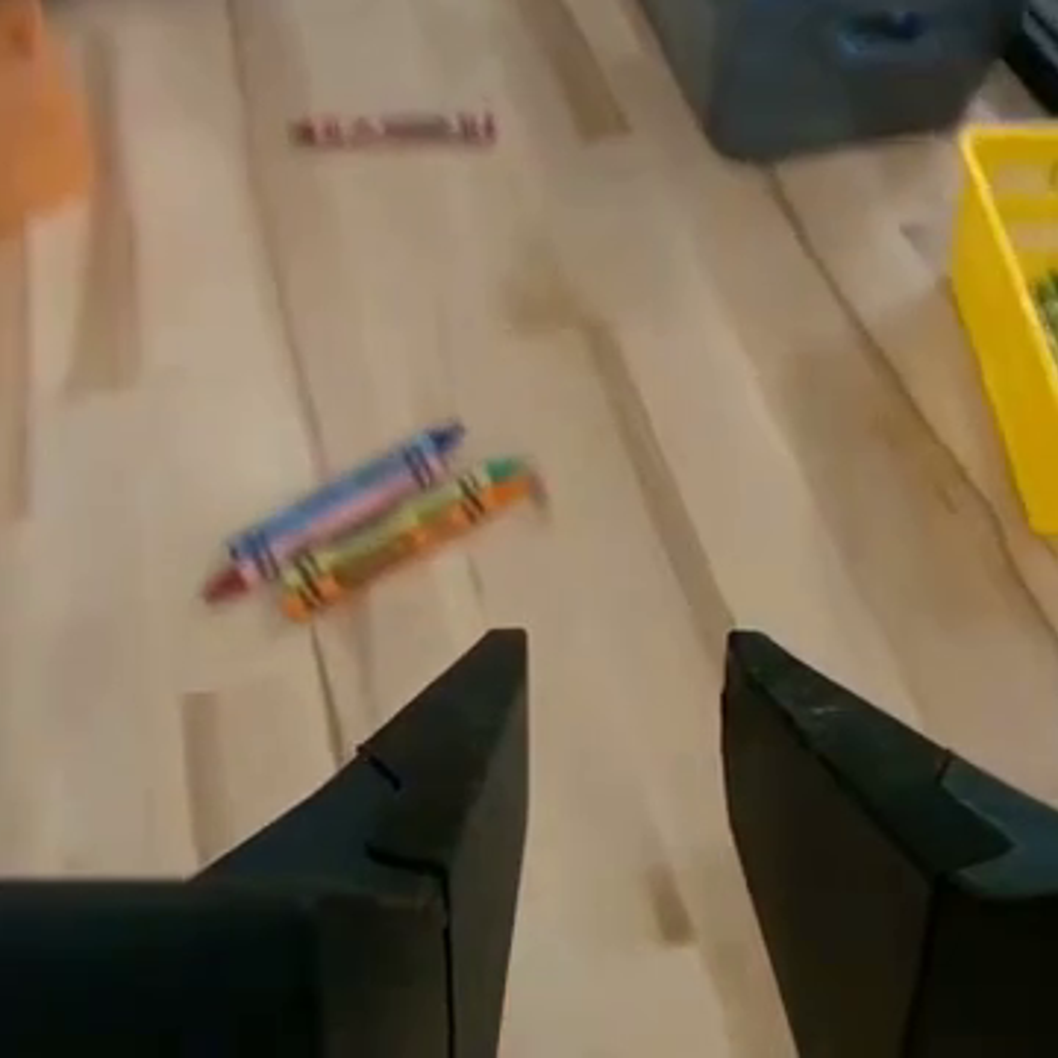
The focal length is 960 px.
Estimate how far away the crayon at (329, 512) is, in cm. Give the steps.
Real size ≈ 10.3 cm
Edge pixels: (203, 588), (463, 432)
Size in the image = √((463 − 203)² + (588 − 432)²) = 303 px
Distance = focal length × real size / size in the image = 960 × 10.3 / 303 = 32.6 cm
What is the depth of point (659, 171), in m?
0.414
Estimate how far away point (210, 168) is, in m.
0.419
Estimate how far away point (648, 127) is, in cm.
42.8
